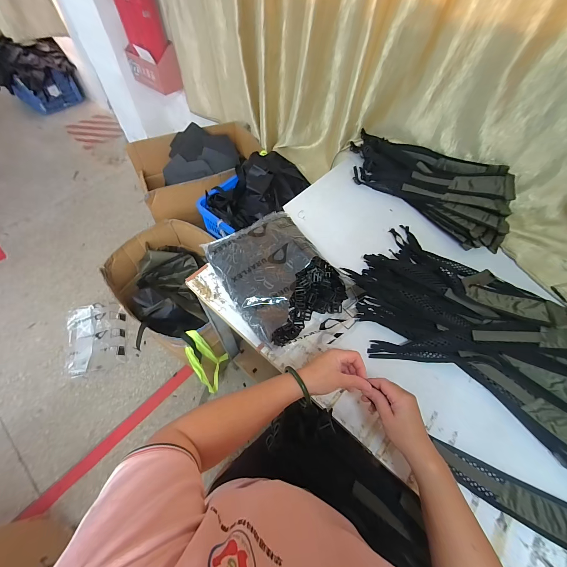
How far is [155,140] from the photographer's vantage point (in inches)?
50.37

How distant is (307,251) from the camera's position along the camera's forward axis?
66.8 cm

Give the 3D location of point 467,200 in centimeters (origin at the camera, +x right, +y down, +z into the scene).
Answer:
(55.7, -25.2, 79.1)

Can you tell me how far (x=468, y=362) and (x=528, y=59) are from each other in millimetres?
719

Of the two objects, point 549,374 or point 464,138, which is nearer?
point 549,374

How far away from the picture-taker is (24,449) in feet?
3.460

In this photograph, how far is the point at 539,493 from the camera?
0.452 metres

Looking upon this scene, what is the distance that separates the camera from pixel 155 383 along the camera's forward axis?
122.5 cm

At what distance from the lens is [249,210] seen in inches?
40.19

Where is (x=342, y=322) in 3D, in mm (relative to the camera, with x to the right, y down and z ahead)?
(136, 90, 605)

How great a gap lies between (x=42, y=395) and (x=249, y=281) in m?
1.228

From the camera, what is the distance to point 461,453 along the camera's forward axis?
486 mm

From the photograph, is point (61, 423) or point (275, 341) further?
point (61, 423)

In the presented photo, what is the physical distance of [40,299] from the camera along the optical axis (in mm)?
1389

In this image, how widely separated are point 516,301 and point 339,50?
0.920m

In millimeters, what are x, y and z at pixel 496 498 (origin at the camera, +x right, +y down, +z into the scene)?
(370, 373, 455)

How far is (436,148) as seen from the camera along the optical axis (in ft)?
2.844

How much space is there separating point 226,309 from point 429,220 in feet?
2.174

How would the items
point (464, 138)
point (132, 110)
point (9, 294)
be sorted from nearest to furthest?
point (464, 138)
point (9, 294)
point (132, 110)

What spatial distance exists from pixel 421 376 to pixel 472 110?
755 mm

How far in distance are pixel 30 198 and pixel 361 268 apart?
2304 millimetres

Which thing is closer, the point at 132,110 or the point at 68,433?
the point at 68,433

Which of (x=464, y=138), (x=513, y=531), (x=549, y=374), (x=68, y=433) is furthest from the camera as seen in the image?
(x=68, y=433)
